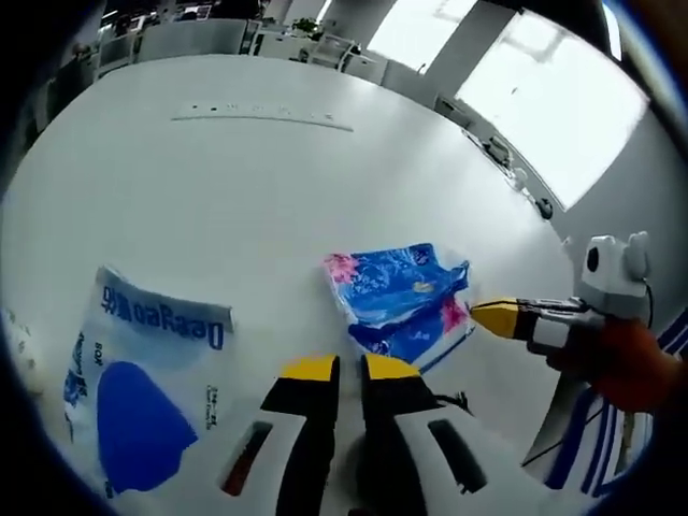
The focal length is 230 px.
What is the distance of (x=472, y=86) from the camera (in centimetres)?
176.9

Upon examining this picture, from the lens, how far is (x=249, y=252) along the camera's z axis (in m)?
0.152

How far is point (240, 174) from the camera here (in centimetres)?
18.7

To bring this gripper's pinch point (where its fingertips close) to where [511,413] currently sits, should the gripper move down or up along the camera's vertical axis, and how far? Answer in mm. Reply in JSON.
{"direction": "down", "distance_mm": 127}

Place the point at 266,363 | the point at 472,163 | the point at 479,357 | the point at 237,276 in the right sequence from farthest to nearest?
1. the point at 472,163
2. the point at 479,357
3. the point at 237,276
4. the point at 266,363

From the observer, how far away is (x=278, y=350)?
0.125 m

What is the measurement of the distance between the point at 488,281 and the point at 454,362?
5.82 inches

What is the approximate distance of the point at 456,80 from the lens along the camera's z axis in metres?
1.863

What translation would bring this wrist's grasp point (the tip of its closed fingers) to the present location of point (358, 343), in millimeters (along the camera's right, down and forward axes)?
(8, 4, 12)

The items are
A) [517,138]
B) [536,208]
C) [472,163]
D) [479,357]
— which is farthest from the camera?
[517,138]

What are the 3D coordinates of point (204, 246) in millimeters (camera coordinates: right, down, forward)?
(-103, -7, 137)

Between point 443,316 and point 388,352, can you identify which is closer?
point 388,352

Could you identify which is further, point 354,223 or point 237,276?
point 354,223

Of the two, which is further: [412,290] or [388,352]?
[412,290]

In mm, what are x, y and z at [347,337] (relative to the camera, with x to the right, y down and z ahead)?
(-2, 55, 149)

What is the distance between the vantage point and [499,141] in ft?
3.602

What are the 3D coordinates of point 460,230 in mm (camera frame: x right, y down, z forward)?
(161, -38, 303)

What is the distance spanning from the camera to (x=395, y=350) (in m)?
0.146

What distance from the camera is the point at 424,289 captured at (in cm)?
17.0

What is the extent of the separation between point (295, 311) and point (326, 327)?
0.077ft

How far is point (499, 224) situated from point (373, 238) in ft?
1.197

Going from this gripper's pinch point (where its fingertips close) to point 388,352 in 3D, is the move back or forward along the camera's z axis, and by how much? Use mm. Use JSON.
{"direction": "forward", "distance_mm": 19}

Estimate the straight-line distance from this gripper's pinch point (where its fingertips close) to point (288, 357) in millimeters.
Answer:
37

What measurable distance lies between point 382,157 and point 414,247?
0.192 metres

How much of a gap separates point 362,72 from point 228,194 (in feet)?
11.017

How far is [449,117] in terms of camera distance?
5.604 feet

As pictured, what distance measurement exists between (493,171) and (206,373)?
1.062 meters
